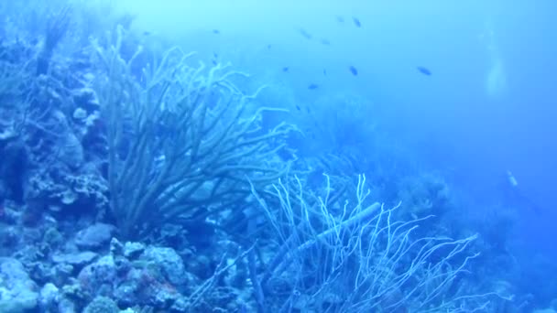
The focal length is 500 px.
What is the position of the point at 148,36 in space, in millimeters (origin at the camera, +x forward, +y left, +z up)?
(13484, 3509, 3261)

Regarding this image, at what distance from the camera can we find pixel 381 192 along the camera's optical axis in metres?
11.6

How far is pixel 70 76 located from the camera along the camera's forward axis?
262 inches

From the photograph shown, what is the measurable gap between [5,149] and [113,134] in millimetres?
975

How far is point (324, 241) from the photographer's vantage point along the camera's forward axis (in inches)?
171

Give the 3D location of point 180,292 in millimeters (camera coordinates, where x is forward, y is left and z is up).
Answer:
(3951, 781, -1079)

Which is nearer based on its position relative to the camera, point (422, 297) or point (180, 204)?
point (180, 204)

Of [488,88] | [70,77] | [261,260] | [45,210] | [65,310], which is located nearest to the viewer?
[65,310]

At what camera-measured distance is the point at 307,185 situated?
7438mm

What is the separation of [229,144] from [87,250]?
160 cm

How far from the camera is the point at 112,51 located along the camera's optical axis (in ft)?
17.5

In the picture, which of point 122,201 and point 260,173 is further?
point 260,173

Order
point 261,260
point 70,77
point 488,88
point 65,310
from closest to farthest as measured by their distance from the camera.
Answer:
1. point 65,310
2. point 261,260
3. point 70,77
4. point 488,88

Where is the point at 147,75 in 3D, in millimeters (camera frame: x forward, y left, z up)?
(5395, 1414, 878)

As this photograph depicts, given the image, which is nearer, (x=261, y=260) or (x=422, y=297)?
(x=261, y=260)

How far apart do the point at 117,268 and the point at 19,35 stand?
6530 millimetres

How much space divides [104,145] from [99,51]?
982mm

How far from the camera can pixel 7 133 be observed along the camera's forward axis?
15.3 ft

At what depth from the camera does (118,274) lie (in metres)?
3.67

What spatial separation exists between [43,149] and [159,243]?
1501mm

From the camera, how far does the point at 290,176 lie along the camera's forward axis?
20.4 feet

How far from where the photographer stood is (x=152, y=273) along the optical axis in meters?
3.72

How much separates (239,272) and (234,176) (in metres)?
0.96
